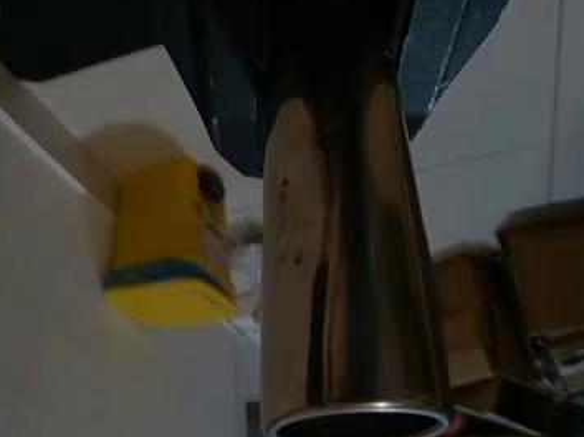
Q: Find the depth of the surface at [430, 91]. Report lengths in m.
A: I'd estimate 0.080 m.
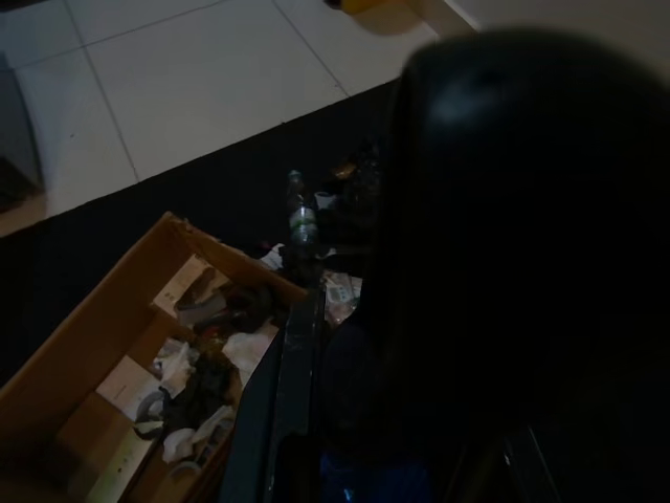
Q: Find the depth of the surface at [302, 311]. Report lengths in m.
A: I'd estimate 0.097 m.
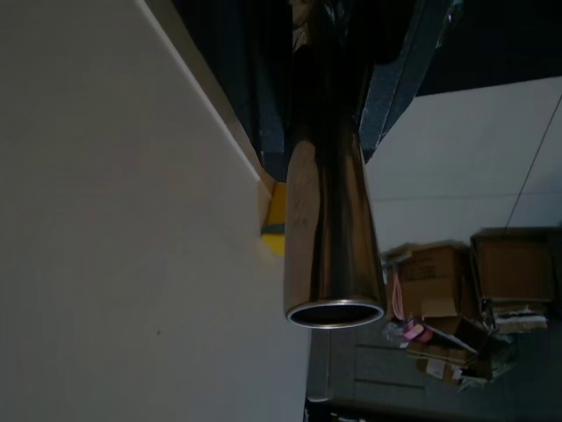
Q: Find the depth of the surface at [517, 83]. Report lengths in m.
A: I'd estimate 0.910 m.
